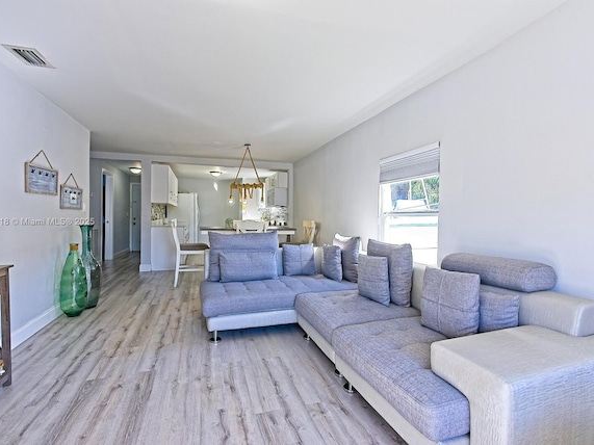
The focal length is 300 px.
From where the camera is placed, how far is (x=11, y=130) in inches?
102

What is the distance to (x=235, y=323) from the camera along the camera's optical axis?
2778mm

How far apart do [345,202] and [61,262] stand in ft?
12.3

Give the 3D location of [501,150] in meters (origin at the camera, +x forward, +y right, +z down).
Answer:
(2.14, 1.45, -0.51)

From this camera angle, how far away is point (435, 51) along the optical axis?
7.35 ft

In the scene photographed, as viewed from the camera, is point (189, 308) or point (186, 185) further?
point (186, 185)

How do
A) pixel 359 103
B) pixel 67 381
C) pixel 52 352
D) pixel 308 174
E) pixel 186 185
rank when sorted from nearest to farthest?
1. pixel 67 381
2. pixel 52 352
3. pixel 359 103
4. pixel 308 174
5. pixel 186 185

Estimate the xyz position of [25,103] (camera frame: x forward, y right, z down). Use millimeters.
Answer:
(2775, -2523, -1105)

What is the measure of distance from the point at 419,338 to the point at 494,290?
0.53 metres

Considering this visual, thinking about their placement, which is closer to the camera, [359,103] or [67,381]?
[67,381]

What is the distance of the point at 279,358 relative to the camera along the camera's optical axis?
2.45 m

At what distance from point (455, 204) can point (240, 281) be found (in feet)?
7.30

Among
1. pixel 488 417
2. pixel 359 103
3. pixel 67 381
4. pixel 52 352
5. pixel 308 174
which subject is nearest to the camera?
pixel 488 417

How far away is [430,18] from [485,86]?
0.77m

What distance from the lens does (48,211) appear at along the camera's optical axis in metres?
3.25

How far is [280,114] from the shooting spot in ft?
12.1

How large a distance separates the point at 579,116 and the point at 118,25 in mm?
2827

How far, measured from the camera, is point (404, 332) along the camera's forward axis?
1946 millimetres

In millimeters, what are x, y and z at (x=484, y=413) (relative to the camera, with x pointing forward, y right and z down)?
(1173, 725, 740)

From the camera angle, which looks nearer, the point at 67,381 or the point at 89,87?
the point at 67,381

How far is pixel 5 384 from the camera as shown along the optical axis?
2.00 metres

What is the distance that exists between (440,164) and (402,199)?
0.75 meters

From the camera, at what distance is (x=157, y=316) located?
339 centimetres
